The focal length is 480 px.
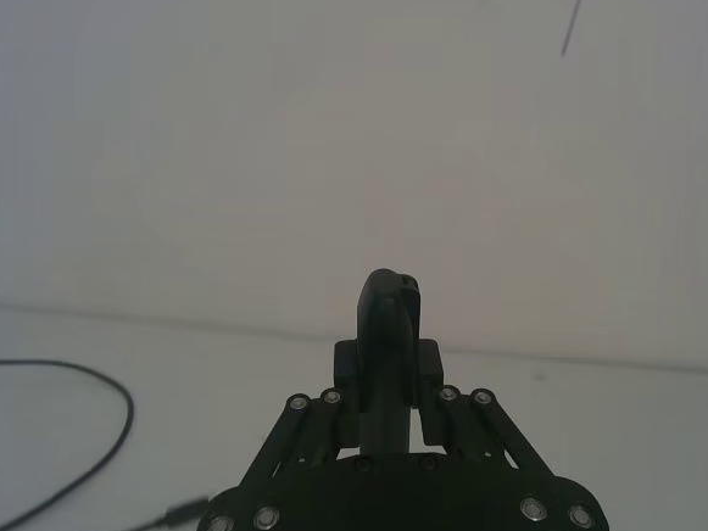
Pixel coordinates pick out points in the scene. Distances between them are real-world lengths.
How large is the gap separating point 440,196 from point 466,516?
0.400 m

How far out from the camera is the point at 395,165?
46.5cm

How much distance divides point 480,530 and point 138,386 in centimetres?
44.3

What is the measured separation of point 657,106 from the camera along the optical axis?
42.6 centimetres

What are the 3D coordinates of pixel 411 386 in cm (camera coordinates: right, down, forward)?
(1.9, 4.0, 15.7)

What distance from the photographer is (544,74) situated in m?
0.421

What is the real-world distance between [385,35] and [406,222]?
0.176 m

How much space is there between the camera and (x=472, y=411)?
145 mm

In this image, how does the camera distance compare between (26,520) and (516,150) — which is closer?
(26,520)

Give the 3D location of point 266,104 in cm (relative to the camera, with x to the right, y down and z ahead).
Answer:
(-8.3, -15.3, 45.3)

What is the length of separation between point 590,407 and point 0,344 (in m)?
0.601

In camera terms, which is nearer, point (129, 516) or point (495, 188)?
point (129, 516)

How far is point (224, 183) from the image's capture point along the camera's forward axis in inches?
19.37

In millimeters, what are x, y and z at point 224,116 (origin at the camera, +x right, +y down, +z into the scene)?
(-125, -145, 462)

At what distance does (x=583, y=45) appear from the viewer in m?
0.407

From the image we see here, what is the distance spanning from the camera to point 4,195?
526mm

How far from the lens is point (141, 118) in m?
0.472

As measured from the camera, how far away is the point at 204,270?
1.773 feet

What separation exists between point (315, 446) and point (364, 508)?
0.035 m

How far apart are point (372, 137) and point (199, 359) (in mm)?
289

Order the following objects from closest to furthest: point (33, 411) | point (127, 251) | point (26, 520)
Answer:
point (26, 520), point (33, 411), point (127, 251)

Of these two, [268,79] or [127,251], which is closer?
[268,79]

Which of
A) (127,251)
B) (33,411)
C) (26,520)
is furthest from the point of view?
(127,251)
